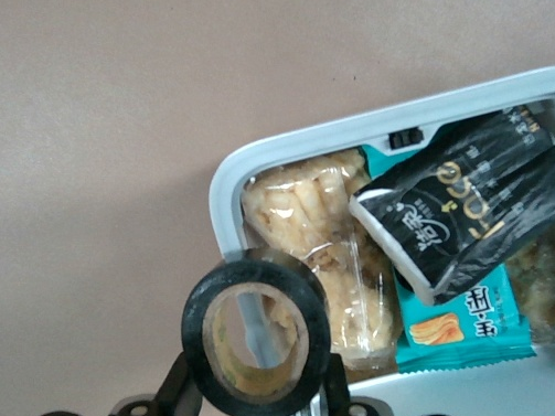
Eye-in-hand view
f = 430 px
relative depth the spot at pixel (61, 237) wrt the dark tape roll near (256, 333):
4.4 in
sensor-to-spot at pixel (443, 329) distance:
7.3 in
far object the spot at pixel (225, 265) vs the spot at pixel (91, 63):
the spot at pixel (91, 63)
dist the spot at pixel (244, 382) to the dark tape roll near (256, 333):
1.0 in
